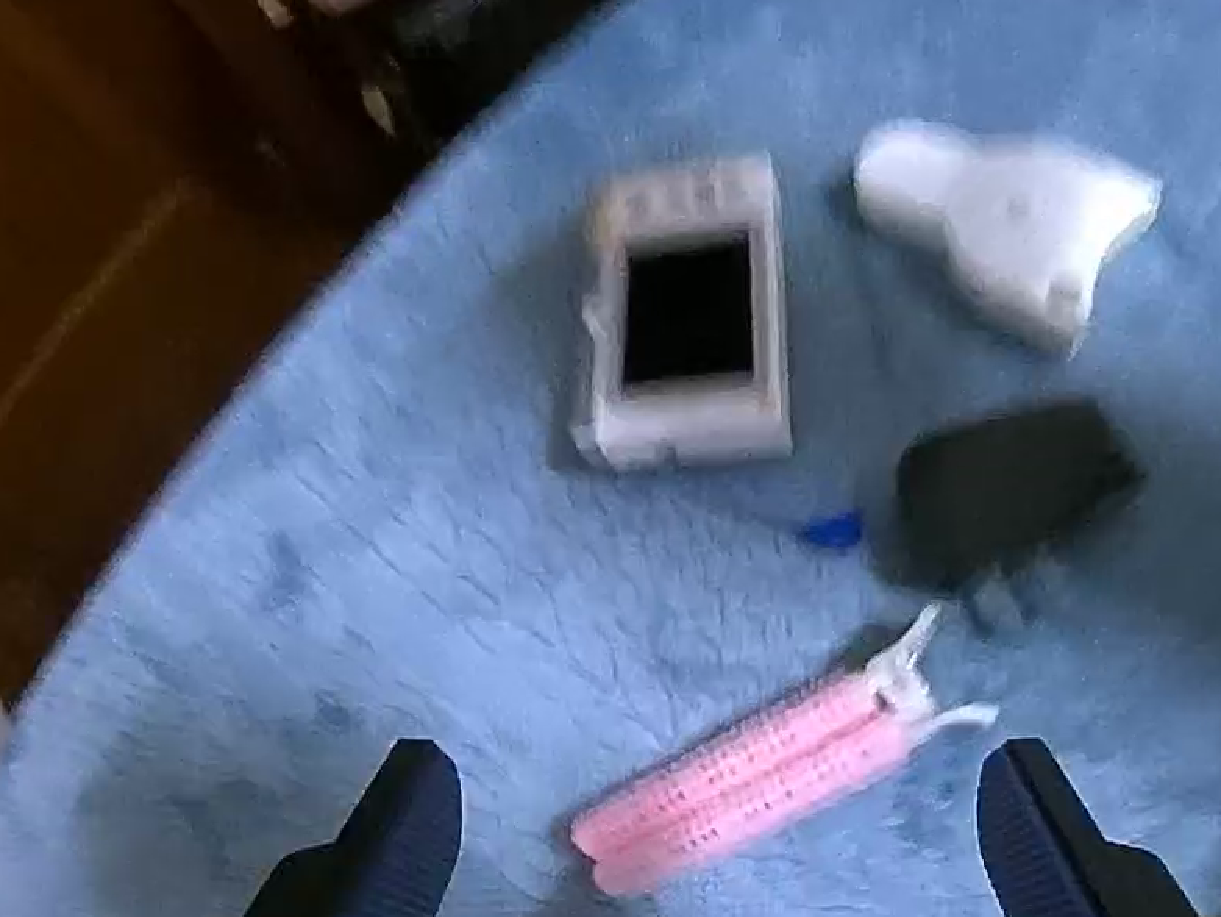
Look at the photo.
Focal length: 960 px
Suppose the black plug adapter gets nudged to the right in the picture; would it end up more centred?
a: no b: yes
a

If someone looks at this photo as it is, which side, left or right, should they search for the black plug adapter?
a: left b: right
b

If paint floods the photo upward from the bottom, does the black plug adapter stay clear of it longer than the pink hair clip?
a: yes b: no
a

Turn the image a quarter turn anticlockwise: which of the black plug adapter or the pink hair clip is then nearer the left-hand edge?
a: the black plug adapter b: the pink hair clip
a

